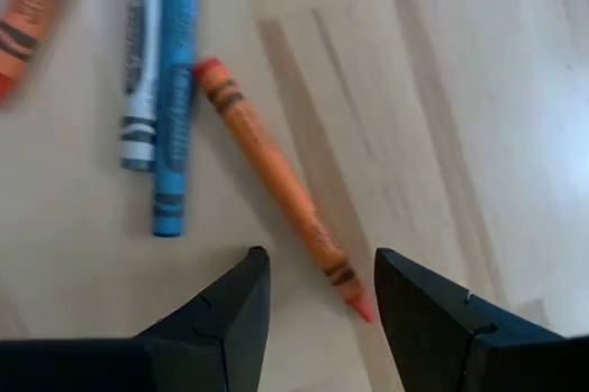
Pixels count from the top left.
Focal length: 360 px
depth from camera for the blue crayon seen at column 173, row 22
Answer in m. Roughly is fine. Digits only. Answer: 0.09
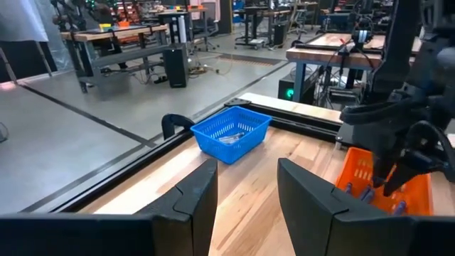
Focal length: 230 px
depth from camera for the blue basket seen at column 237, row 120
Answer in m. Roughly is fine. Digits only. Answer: 0.59
